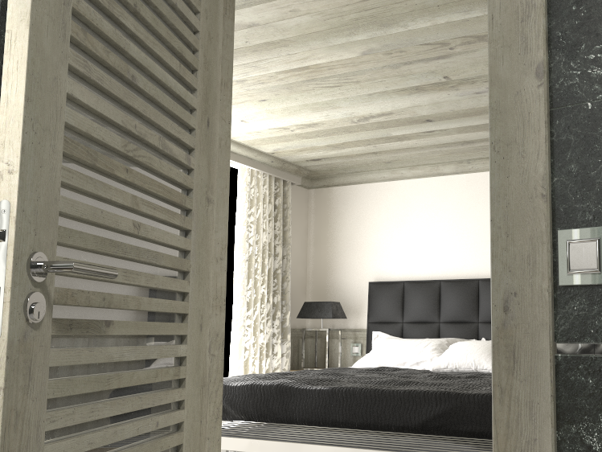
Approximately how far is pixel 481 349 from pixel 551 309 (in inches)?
167

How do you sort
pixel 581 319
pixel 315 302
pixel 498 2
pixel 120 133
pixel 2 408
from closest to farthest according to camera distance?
1. pixel 2 408
2. pixel 581 319
3. pixel 498 2
4. pixel 120 133
5. pixel 315 302

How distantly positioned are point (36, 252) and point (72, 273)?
0.26 feet

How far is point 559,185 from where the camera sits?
5.18 feet

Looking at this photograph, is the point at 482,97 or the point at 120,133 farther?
the point at 482,97

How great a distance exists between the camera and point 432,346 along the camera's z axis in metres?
6.24

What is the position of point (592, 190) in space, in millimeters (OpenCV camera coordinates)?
(657, -82, 1520)

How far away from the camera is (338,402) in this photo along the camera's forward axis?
4.07 meters

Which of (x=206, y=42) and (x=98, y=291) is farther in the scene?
(x=206, y=42)

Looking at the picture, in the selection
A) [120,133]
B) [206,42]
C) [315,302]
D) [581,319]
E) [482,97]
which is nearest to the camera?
[581,319]

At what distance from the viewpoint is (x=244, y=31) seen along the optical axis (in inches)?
161

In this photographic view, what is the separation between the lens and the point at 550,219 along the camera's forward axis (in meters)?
1.57

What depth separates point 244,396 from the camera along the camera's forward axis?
443 cm

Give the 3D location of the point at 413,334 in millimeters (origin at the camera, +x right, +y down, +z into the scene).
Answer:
(1106, 1065, 6809)

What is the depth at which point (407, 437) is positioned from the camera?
357 centimetres

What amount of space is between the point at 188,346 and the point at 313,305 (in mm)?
4979

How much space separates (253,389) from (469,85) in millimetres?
2479

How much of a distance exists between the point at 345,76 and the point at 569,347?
3.44 m

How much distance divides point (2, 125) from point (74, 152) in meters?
0.19

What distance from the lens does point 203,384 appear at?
92.8 inches

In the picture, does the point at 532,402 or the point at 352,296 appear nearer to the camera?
the point at 532,402

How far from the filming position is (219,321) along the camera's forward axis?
2497 millimetres

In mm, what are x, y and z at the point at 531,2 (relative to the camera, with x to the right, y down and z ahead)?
(561, -544, 1670)
